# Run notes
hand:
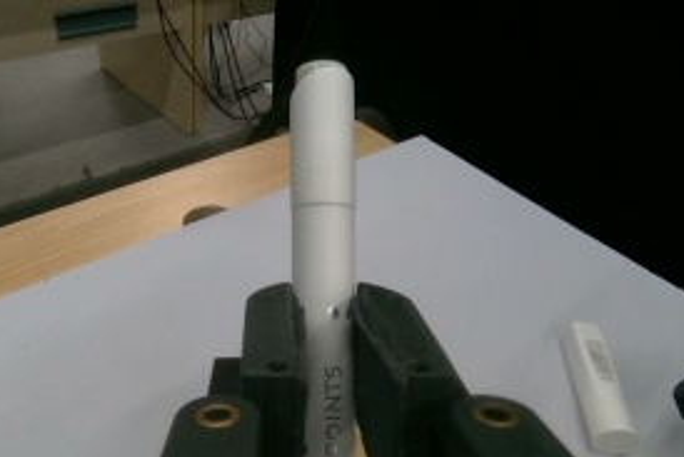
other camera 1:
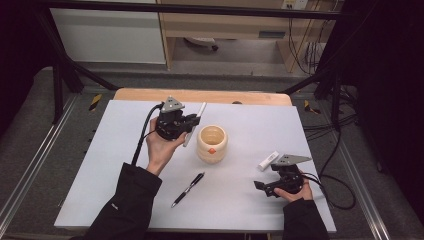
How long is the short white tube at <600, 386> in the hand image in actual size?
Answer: 0.088 m
